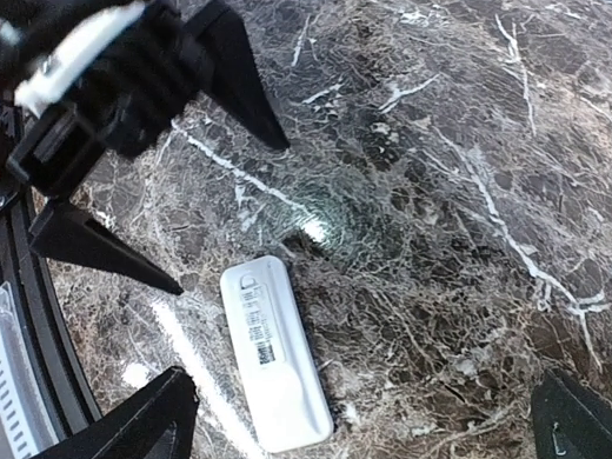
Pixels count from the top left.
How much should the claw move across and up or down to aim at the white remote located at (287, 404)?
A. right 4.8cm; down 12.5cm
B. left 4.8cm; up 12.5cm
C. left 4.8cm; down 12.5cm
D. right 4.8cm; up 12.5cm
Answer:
C
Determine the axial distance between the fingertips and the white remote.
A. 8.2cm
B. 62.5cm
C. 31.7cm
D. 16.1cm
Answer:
A
